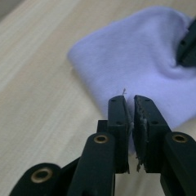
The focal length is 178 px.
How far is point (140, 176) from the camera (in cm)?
10.7
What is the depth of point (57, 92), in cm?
13.1
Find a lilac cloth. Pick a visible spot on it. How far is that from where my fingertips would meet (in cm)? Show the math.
Where the fingertips would meet: at (130, 110), depth ≈ 11.4 cm
Lilac cloth: at (142, 64), depth ≈ 11.2 cm
Ahead = object depth − fingertip depth = 11.2 − 11.4 = -0.2 cm
Right of the fingertips ≈ 0.8 cm
Down from the fingertips ≈ -2.8 cm
Total distance = √(ahead² + right² + down²) = √((-0.2)² + 0.8² + (-2.8)²) = 2.9 cm
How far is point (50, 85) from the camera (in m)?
0.134
